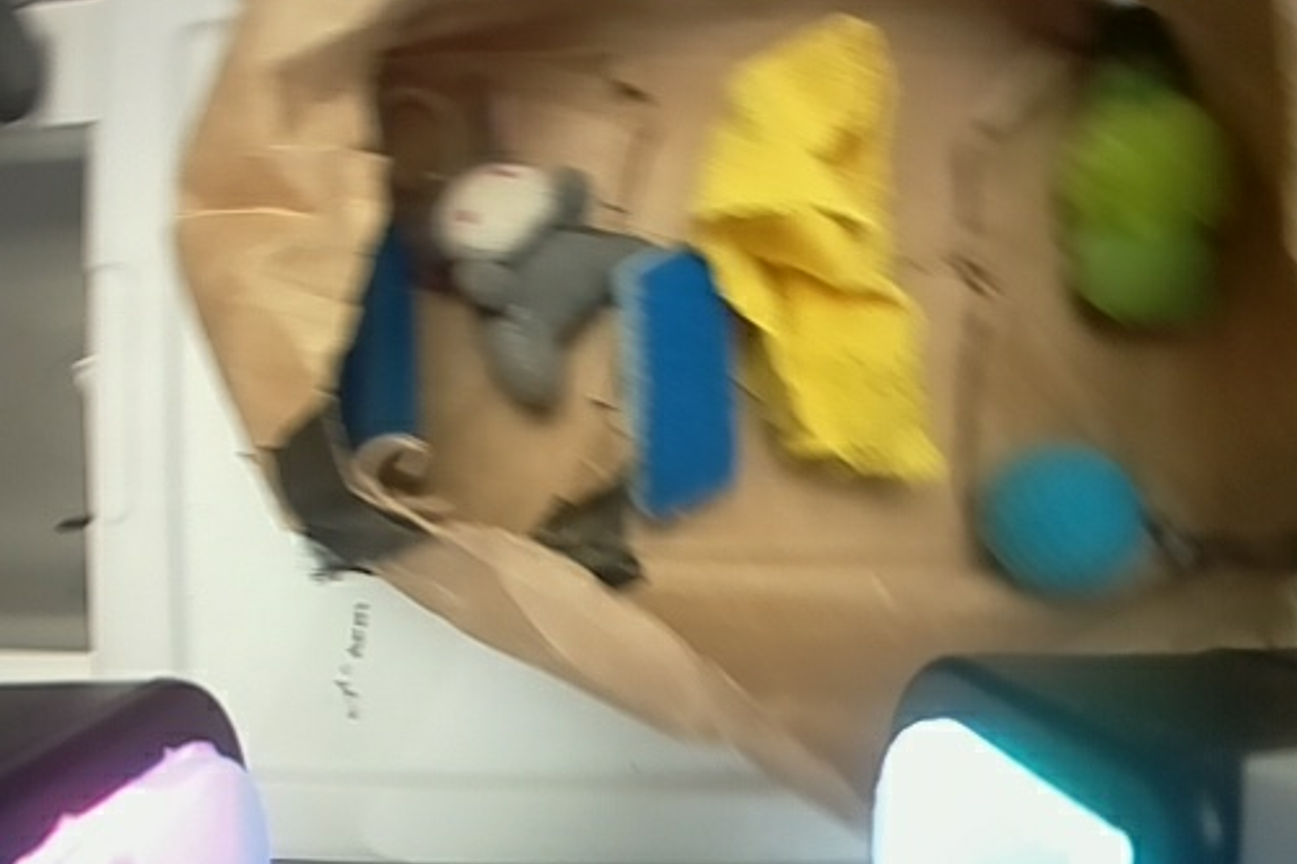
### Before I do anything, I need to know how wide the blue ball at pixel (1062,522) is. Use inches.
I'd put it at 1.6 in.

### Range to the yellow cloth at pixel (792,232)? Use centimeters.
About 21.7 cm.

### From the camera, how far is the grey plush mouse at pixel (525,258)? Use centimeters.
Estimated at 23.1 cm.

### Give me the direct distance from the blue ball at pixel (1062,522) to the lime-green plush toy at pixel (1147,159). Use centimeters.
Looks like 10.4 cm.

